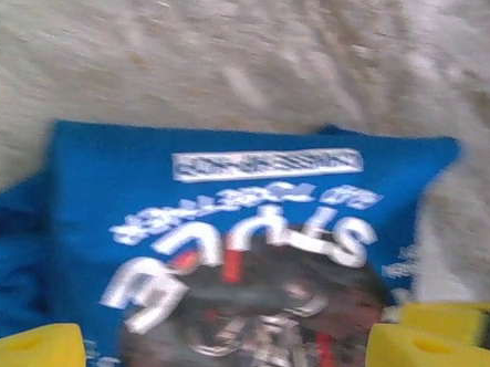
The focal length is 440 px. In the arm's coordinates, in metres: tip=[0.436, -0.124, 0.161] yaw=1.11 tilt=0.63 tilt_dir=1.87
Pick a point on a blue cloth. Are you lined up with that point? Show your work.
Blue cloth: at (42, 248)
Going straight down, the gripper lands at: (108, 258)
Offset right in the image ~ -0.026 m
Offset up in the image ~ 0.005 m
Image right, in the arm's axes = (cos(yaw), sin(yaw)) = (cos(1.11), sin(1.11)) = (0.445, 0.896)
Image up, in the arm's axes = (-sin(yaw), cos(yaw)) = (-0.896, 0.445)
Move = offset right * image right + offset up * image up = -0.026 * (0.445, 0.896) + 0.005 * (-0.896, 0.445) = (-0.016, -0.021) m
Target = tip + move = (0.436, -0.124) + (-0.016, -0.021) = (0.420, -0.145) m
Length of the move = sqrt((-0.016)**2 + (-0.021)**2) = 0.026 m
Lined up (within 0.02 m)? 0.026 >= 0.02, so no
